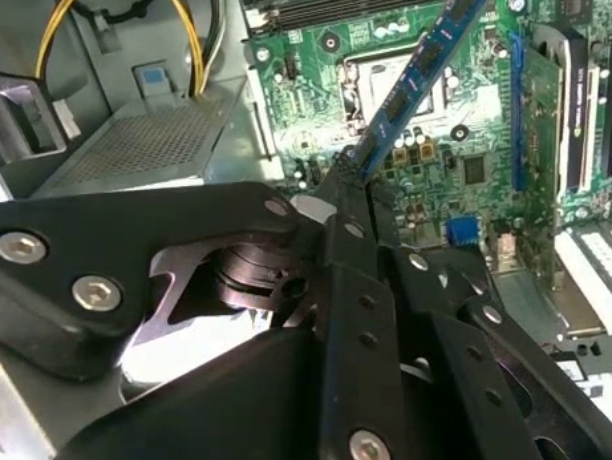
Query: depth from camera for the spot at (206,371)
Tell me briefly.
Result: About 73 millimetres from the camera.
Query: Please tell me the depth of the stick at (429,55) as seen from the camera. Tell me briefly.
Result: The camera is 171 millimetres from the stick at (429,55).
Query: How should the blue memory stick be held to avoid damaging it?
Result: Gently by its edges, without touching the contacts
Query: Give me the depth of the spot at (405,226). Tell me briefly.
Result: Its depth is about 393 millimetres.
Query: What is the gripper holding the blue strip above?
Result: A green circuit board
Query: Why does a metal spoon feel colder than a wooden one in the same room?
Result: Metal conducts heat away from your hand faster than wood does.
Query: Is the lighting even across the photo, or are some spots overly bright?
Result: Some spots are overly bright
